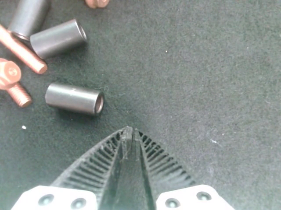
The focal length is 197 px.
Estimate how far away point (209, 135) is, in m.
0.139
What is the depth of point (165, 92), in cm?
14.5
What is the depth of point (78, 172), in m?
0.089
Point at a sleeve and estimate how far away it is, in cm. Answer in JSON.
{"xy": [74, 98], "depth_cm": 13.4}
